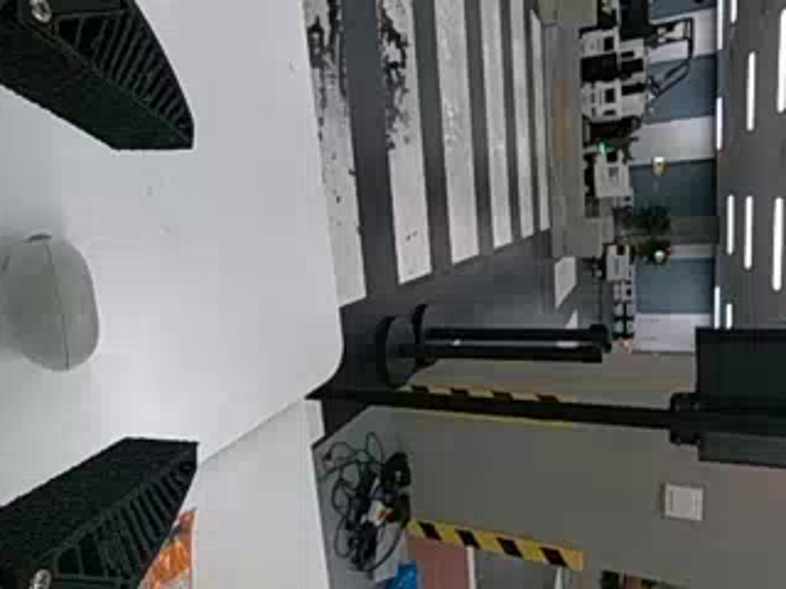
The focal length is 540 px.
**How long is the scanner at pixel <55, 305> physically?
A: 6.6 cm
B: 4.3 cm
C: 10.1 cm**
A

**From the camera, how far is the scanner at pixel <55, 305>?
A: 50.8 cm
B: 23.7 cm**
B

